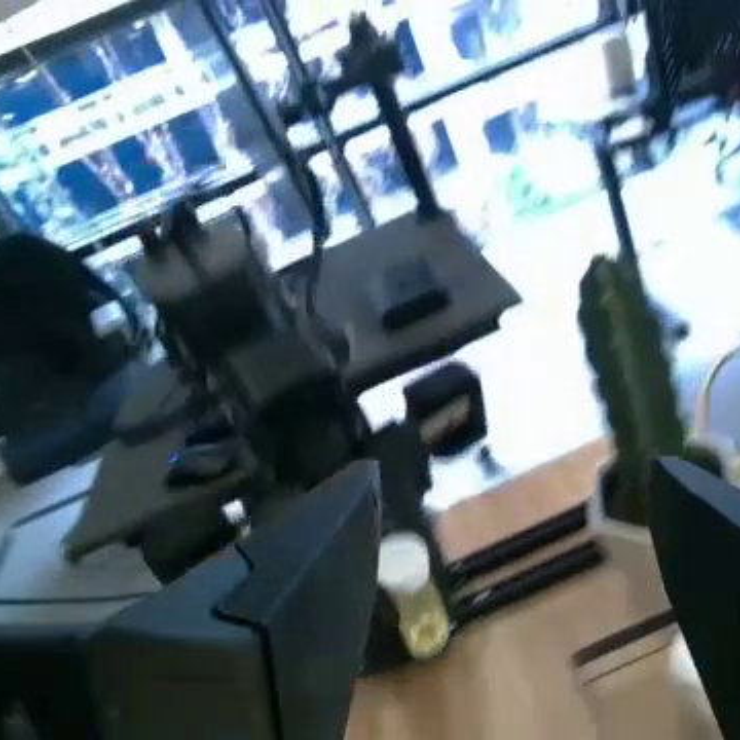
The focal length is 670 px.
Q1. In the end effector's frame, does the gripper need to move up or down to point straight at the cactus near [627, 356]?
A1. down

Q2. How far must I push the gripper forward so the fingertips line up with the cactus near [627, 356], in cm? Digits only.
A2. 39.5

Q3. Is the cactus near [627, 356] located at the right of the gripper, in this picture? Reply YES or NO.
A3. YES.

